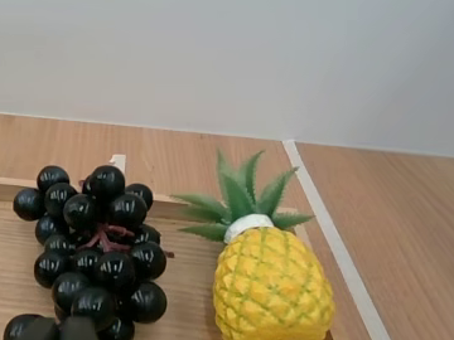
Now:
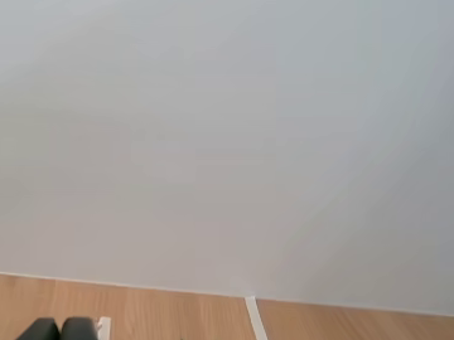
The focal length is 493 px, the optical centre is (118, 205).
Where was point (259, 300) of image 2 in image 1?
[298, 143]
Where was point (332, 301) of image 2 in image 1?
[384, 146]
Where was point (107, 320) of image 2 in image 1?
[122, 157]
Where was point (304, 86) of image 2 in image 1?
out of view
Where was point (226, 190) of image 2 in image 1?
out of view
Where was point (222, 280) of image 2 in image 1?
[256, 118]
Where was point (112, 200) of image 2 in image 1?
[128, 11]
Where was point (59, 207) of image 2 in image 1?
[63, 21]
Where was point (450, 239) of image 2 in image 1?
out of view
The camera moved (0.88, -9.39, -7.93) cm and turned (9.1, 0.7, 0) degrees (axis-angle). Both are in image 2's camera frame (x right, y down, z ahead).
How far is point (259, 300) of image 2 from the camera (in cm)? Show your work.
In image 1: (298, 143)
Lens distortion: small
With the camera's turn undone = (298, 143) rotated by (-9.1, -0.7, 0) degrees = (290, 222)
Disparity in y = 222 - 300 = -78 px
Pixels from centre = 222 - 205 = 17 px
Depth = (focal length · move down - pixels from centre · move ahead) / disparity = (493 · (-9.39) - 17 · (-7.93)) / (-78) = (-4629.27 - (-134.81)) / (-78) = -4494.46 / (-78) = 57.6 cm
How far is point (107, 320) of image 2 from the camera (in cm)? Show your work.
In image 1: (122, 157)
Lens distortion: small
With the camera's turn undone = (122, 157) rotated by (-9.1, -0.7, 0) degrees = (116, 235)
Disparity in y = 235 - 320 = -85 px
Pixels from centre = 235 - 205 = 30 px
Depth = (focal length · move down - pixels from centre · move ahead) / disparity = (493 · (-9.39) - 30 · (-7.93)) / (-85) = (-4629.27 - (-237.9)) / (-85) = -4391.37 / (-85) = 51.7 cm
